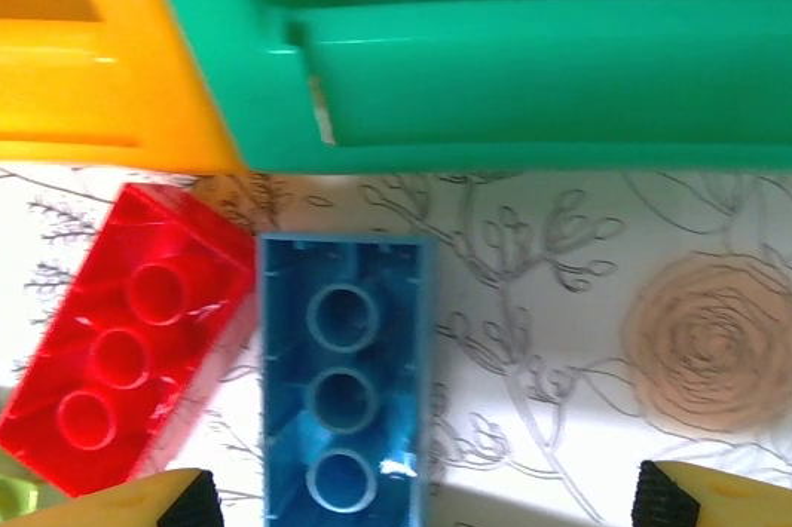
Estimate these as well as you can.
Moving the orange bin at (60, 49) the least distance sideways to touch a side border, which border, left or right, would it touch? left
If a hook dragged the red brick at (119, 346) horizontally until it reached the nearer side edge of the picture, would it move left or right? left
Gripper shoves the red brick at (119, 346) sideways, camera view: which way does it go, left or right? left
